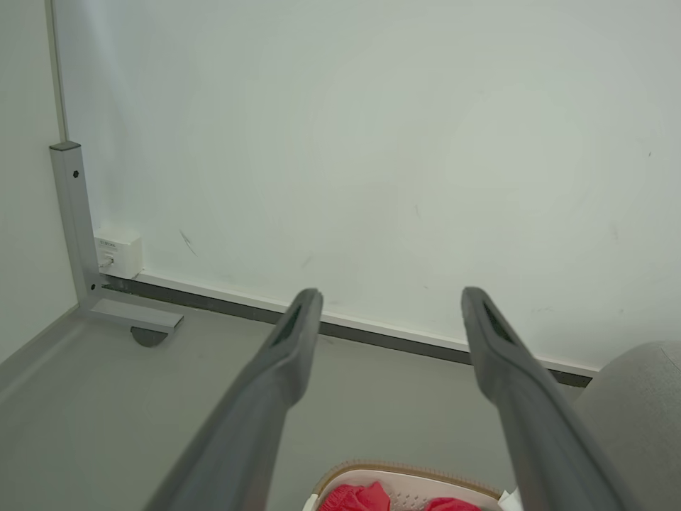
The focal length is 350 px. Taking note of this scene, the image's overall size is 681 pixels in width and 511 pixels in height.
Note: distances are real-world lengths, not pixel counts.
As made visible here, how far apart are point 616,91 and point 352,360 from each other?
772 mm

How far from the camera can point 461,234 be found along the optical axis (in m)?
0.72

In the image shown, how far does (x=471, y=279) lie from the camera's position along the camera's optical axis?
2.514 feet

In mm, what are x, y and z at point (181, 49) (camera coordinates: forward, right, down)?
(648, -277, -364)

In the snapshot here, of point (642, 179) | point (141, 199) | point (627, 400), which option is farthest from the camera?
point (141, 199)

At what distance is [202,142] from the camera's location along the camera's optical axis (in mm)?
717

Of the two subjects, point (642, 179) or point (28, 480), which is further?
point (642, 179)

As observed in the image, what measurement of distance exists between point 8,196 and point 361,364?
693mm

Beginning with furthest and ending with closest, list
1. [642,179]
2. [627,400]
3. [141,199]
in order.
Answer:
[141,199] → [642,179] → [627,400]

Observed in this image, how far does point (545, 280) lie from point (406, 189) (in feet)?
1.28

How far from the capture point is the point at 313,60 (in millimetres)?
623

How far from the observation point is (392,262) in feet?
2.54

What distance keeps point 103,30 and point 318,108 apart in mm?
400

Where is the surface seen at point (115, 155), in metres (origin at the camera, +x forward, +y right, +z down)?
(0.754, -0.454, -0.202)

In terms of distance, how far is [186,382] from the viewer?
70.2cm

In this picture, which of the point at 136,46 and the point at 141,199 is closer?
the point at 136,46

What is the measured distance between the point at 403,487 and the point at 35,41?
0.81m

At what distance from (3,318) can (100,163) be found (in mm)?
351

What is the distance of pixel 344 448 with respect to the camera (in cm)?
62.5

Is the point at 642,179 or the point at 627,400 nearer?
the point at 627,400

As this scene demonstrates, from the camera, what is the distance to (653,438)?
1.439ft

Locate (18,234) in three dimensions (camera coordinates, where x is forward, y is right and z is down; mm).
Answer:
(560, -483, -31)

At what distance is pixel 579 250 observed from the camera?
2.297 feet
